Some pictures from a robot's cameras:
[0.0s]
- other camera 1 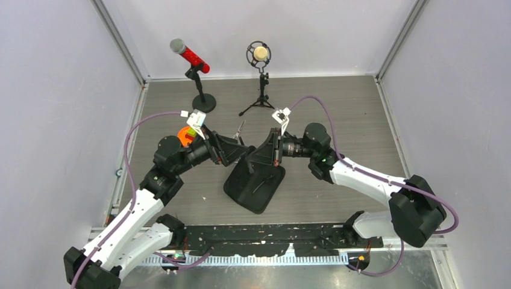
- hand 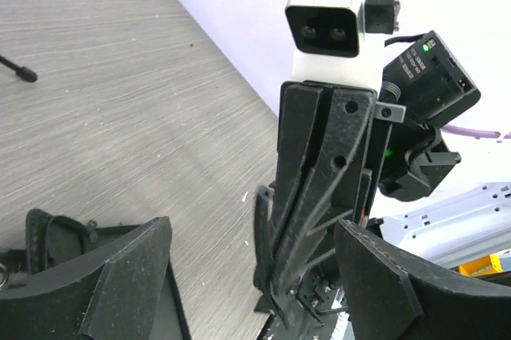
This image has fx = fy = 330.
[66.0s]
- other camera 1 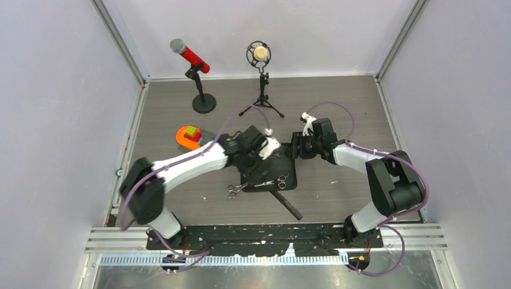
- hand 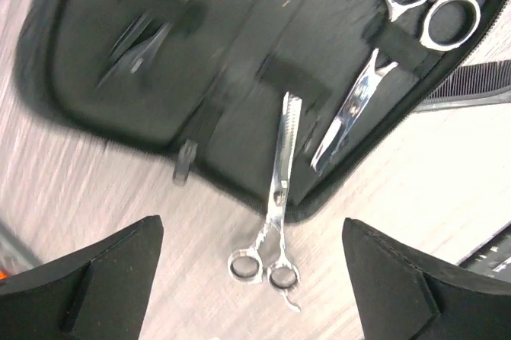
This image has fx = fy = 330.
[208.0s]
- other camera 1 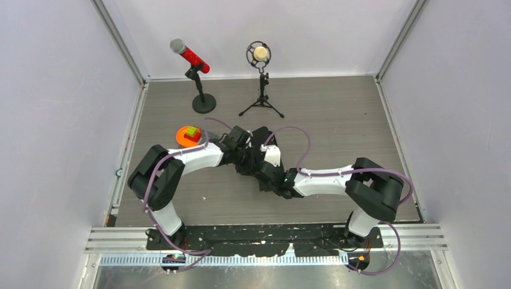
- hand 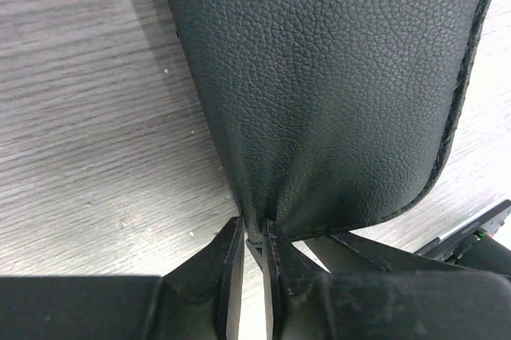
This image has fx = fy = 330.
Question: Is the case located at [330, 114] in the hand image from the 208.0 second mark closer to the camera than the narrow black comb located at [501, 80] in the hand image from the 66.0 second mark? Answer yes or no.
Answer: Yes

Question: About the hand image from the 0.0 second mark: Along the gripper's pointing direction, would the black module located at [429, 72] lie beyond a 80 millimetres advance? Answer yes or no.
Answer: Yes

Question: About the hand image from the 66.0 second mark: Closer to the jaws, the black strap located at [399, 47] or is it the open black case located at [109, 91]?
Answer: The open black case

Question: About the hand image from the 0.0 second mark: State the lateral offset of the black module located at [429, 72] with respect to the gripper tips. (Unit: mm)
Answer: 127 millimetres right

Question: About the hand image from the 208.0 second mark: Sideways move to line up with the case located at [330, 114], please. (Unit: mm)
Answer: 34 millimetres right

